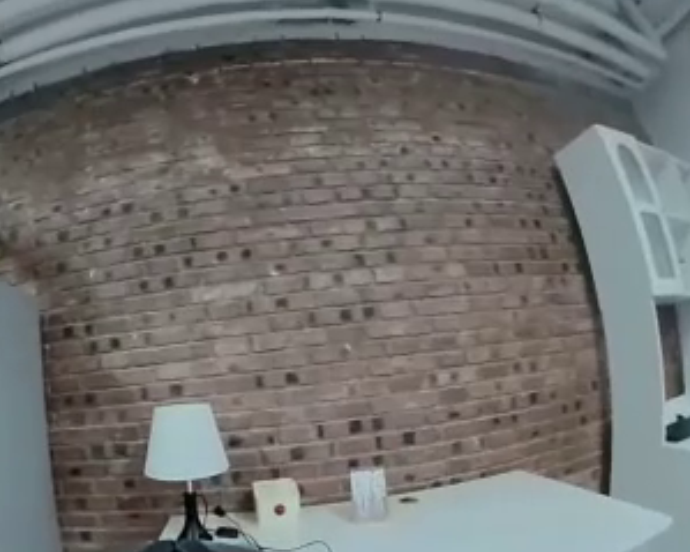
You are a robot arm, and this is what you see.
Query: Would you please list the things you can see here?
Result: I can see a lamp with a white shade, a pale box-like item with a dark red spot, a small upright card or holder, a white table, some cables, a white cabinet, a brick wall and ceiling pipes.
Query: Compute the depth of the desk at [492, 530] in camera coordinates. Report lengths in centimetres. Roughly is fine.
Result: 70 centimeters
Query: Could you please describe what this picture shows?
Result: The picture shows a room with a brick wall, a white table with a lamp and a few small items on it, a white cabinet on the right, and pipes along the ceiling.
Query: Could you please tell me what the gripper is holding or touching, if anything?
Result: The gripper can't be clearly seen in this photo, and nothing appears to be held.
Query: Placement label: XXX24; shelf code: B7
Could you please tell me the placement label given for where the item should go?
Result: The placement label is XXX24.
